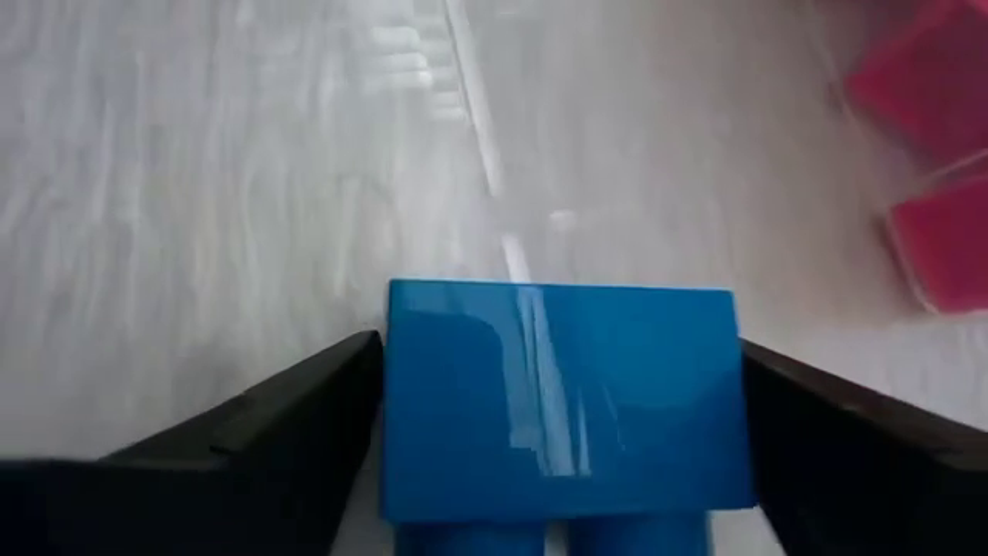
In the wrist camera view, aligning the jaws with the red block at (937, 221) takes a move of ten centimetres right and three centimetres up.
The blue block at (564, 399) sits eight centimetres from the camera.
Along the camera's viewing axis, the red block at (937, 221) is twelve centimetres out.
